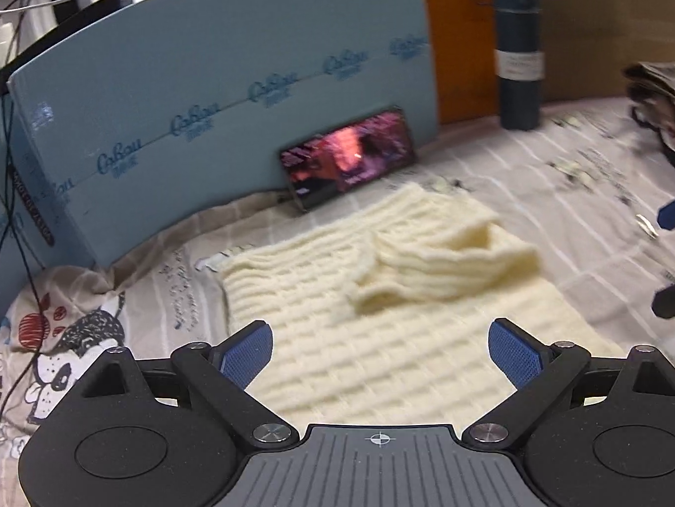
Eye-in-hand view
To reach the garment located at [379, 305], the cardboard box located at [613, 12] would have to move horizontally in the image, toward the left.
Sliding the cardboard box located at [613, 12] over to the garment located at [379, 305] would move it in the image in this vertical direction: down.
Measured against the phone, the cardboard box located at [613, 12] falls to the right in the image.
Looking at the image, the phone is positioned relative to the cardboard box located at [613, 12] in this vertical direction: down.
toward the phone, the camera-relative depth direction for the garment located at [379, 305]: farther
With the cardboard box located at [613, 12] as reference, camera depth of the garment located at [379, 305]: closer.
